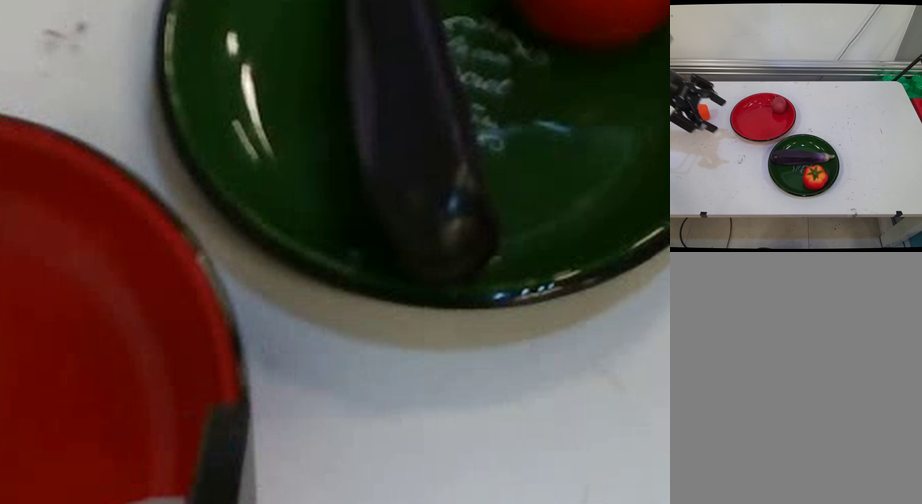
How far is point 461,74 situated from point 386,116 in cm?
7.6

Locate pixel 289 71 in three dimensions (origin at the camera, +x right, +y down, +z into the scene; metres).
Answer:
(-0.018, -0.072, 0.488)

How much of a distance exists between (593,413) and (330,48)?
0.179 metres

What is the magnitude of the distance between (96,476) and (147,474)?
0.057ft

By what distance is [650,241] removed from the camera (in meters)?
0.418

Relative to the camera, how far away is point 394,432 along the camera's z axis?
420mm

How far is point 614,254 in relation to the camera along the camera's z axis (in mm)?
416

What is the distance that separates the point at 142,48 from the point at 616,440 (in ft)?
0.790

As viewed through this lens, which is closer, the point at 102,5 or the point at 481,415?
the point at 481,415

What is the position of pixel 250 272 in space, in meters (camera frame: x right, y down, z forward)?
(-0.031, 0.008, 0.449)

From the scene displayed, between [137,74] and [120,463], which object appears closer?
[120,463]

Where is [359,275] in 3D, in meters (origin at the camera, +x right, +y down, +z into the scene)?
(0.009, 0.008, 0.418)

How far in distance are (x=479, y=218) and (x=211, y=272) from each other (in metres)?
0.091

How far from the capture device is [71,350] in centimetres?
43.3

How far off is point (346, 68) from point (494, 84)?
0.193ft

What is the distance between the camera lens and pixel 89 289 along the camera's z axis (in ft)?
1.444

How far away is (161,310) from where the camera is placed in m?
0.423

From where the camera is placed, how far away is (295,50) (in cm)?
49.3

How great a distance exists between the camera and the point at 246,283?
0.447 meters

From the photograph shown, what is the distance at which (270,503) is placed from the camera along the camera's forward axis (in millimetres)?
410

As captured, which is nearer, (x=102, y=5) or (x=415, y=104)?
(x=415, y=104)
